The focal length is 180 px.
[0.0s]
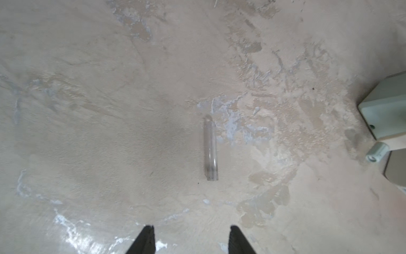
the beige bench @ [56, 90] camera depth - 129 millimetres
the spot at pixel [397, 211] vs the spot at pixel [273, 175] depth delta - 41 millimetres
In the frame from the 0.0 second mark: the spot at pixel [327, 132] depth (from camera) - 197 millimetres
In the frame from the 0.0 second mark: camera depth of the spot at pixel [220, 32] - 173 millimetres
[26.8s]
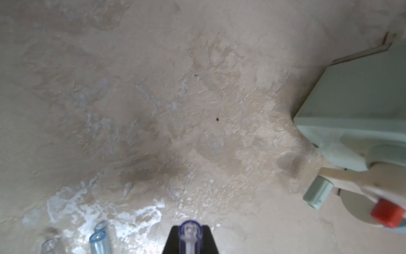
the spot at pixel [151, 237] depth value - 114 millimetres
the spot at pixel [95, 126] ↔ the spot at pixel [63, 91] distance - 24 millimetres
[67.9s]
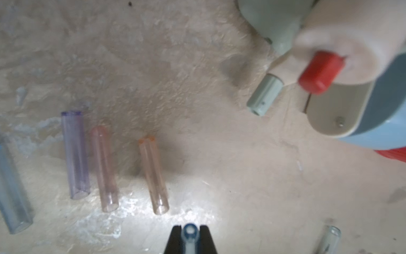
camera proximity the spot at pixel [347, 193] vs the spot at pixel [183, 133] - the spot at pixel [183, 133]
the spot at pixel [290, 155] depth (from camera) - 130 millimetres
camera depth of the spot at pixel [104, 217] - 106 millimetres
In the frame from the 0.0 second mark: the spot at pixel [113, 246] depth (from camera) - 128 millimetres
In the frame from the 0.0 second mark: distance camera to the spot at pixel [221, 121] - 164 millimetres
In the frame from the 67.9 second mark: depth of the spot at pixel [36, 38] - 84 millimetres
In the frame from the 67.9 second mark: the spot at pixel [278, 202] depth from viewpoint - 136 millimetres
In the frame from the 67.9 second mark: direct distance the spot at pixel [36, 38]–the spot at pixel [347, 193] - 229 millimetres
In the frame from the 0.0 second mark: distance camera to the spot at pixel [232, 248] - 86 millimetres
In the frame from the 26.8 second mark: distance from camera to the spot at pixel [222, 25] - 123 millimetres
